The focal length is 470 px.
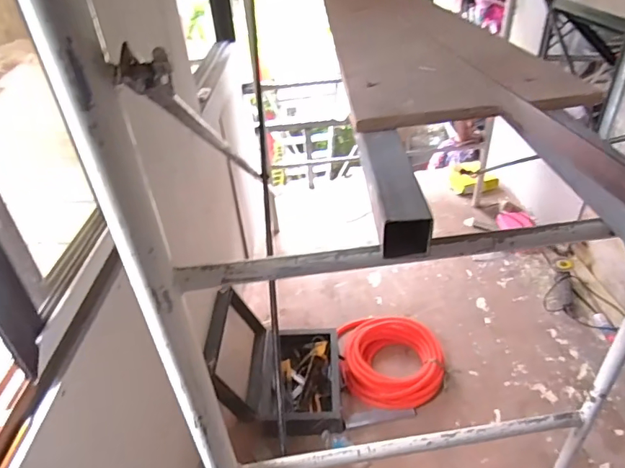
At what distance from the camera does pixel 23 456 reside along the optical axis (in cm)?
68.8

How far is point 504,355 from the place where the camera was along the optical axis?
1.932m

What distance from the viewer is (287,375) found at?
6.039 feet

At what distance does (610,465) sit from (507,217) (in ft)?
4.760

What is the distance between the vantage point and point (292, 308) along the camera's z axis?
2238mm

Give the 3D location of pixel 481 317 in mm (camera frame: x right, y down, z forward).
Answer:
(814, 400, 2193)

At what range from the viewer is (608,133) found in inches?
82.72

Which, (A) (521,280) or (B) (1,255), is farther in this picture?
(A) (521,280)

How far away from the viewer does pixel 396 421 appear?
1.754m

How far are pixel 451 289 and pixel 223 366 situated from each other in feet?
3.833

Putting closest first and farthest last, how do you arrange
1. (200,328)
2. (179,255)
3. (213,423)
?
(213,423), (200,328), (179,255)

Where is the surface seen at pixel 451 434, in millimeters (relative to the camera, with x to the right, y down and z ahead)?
(233, 335, 765)

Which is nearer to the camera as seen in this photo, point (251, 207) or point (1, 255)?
point (1, 255)

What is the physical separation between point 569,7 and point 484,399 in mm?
2063

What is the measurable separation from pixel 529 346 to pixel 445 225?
1.005 m

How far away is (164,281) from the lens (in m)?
0.482

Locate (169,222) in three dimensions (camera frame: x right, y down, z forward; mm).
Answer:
(-473, -37, 1587)

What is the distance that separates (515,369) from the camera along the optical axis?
188.6cm

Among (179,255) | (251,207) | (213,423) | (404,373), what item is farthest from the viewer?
(251,207)

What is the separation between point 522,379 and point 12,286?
5.935 feet

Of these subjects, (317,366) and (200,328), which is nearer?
(200,328)

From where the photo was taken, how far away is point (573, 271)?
2333mm

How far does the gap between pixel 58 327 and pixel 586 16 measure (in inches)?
104.31
